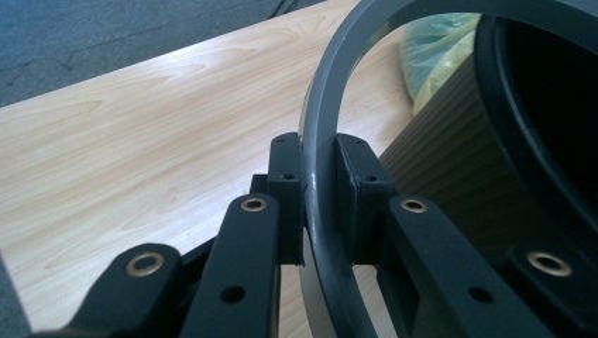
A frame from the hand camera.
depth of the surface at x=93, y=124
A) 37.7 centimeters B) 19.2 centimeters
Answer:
A) 37.7 centimeters
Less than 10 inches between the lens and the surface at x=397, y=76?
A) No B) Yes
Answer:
A) No
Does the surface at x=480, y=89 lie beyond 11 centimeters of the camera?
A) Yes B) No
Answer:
A) Yes
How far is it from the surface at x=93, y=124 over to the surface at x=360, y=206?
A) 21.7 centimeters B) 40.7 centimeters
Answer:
B) 40.7 centimeters
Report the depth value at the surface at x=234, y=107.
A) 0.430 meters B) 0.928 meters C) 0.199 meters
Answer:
A) 0.430 meters
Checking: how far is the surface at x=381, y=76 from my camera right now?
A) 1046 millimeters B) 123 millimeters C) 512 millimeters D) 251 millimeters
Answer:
C) 512 millimeters
